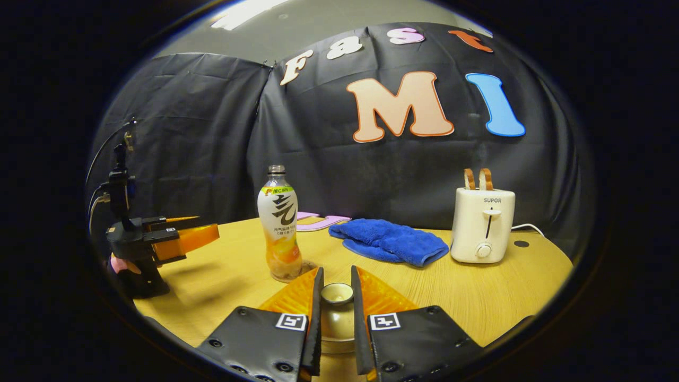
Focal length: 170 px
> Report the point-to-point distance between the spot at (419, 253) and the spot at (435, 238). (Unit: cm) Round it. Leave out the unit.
11
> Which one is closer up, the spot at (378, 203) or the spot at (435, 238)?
spot at (435, 238)
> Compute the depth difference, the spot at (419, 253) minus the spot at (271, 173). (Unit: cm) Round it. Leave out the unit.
7
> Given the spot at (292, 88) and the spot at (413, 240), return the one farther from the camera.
spot at (292, 88)
